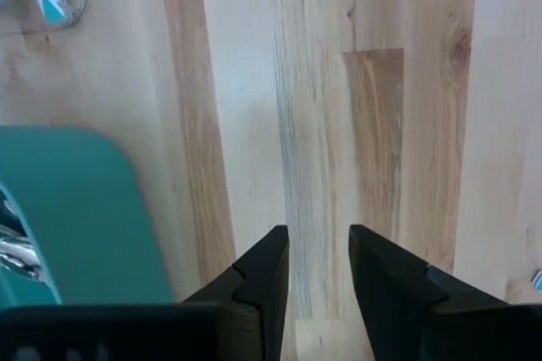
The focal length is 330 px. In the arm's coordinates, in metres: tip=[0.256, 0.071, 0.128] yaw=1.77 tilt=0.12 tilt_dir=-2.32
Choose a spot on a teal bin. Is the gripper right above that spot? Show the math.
Teal bin: at (59, 169)
Where the gripper would land: (316, 164)
Gap right in the picture ≈ -0.131 m
Gap up in the picture ≈ 0.012 m
Picture right, in the arm's axes = (cos(yaw), sin(yaw)) = (cos(1.77), sin(1.77)) = (-0.198, 0.980)
Picture up, in the arm's axes = (-sin(yaw), cos(yaw)) = (-0.980, -0.198)
Move = gap right · picture right + gap up · picture up = -0.131 · (-0.198, 0.980) + 0.012 · (-0.980, -0.198) = (0.014, -0.131) m
New position = tip + move = (0.256, 0.071) + (0.014, -0.131) = (0.270, -0.060) m
Distance to move = √(0.014² + (-0.131)²) = 0.132 m
Lined up (within 0.02 m)? 0.132 ≥ 0.02, so no
